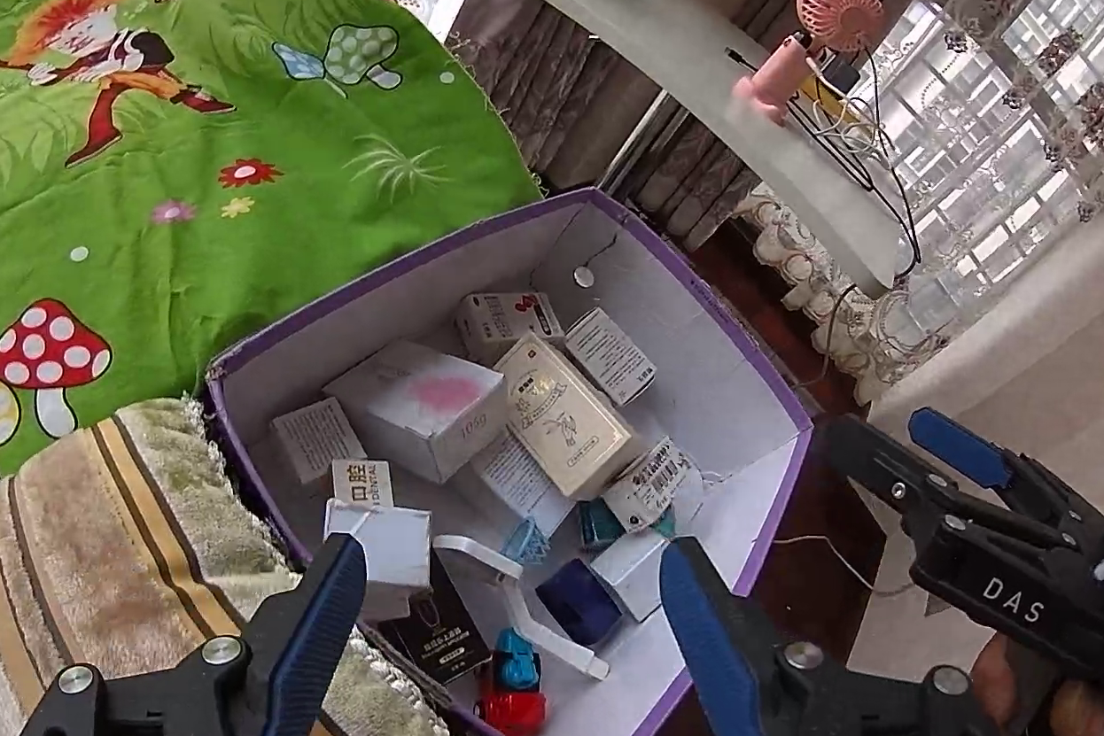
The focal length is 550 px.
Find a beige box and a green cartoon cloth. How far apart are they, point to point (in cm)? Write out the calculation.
Beige box: pixel (565, 423), depth ≈ 31.5 cm
Green cartoon cloth: pixel (112, 120), depth ≈ 23.9 cm
Offset in the image plane ≈ 33.6 cm
Depth offset = 31.5 - 23.9 = 7.6 cm
Total distance = √(offset in the image plane² + depth offset²) = √(33.6² + 7.6²) = 34.4 cm
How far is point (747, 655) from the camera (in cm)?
7.2
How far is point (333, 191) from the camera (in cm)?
28.0
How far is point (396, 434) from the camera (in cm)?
27.7
